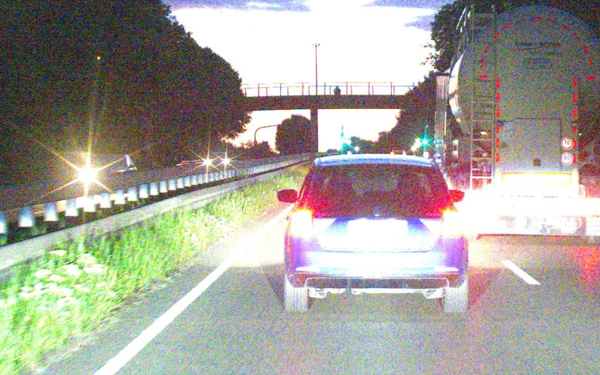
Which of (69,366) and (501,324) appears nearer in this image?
(69,366)

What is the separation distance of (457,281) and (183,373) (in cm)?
341

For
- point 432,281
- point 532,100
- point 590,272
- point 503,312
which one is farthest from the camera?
point 532,100

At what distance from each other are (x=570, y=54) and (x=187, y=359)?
52.2 feet

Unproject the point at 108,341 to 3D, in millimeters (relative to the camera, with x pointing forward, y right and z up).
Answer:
(14025, -1491, -1192)

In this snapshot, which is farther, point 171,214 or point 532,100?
point 532,100

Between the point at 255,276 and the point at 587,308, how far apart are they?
185 inches

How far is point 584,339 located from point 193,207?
1326cm

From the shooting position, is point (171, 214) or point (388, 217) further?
point (171, 214)

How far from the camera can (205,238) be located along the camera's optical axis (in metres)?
23.8

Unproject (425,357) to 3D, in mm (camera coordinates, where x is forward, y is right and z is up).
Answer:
(13149, 920, -1240)

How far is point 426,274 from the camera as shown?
14.9m

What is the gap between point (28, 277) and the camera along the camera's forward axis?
1341 centimetres

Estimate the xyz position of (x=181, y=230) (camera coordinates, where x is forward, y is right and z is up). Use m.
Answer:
(22.06, -1.45, -0.52)

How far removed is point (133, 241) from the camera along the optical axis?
19045mm

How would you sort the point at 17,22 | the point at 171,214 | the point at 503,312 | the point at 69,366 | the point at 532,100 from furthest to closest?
1. the point at 17,22
2. the point at 532,100
3. the point at 171,214
4. the point at 503,312
5. the point at 69,366

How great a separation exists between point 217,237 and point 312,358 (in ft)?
40.8

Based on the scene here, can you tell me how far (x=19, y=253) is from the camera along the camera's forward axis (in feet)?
45.8

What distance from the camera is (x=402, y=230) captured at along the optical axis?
49.3 ft

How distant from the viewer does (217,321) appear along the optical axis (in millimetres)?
15518

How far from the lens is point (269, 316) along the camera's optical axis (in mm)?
16276

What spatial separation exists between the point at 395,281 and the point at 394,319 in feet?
3.32

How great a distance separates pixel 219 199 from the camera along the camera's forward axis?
31.6 meters
